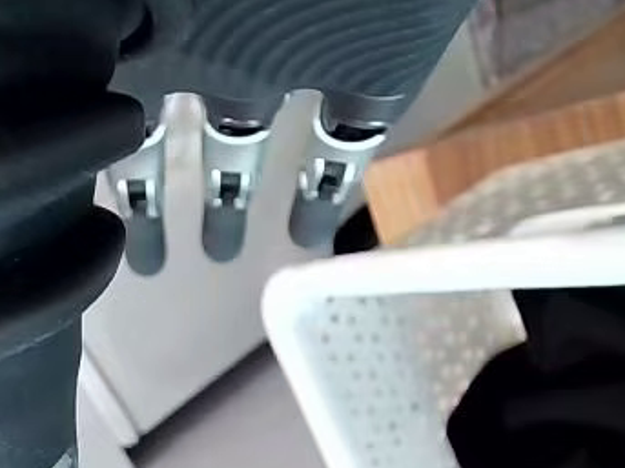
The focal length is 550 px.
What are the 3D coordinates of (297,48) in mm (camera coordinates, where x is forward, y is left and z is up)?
(84, 3, 26)

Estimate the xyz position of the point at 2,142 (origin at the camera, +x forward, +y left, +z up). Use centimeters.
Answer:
(4.6, 2.7, 0.8)

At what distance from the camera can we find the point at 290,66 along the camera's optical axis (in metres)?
0.087

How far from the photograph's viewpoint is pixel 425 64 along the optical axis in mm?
101

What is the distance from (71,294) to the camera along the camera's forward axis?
0.189ft

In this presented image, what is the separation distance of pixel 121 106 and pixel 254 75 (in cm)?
2.9

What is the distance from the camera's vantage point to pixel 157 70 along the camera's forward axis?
80 millimetres

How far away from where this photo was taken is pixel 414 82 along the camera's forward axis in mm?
106

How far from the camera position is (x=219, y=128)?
0.408 feet

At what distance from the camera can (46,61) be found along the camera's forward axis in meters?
0.048

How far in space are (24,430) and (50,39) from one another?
0.048 meters

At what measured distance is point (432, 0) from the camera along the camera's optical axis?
8.3 cm

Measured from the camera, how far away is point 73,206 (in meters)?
0.061

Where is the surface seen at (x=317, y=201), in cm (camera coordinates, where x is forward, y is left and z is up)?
(15.5, -0.1, 0.9)

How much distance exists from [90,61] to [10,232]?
0.019 meters
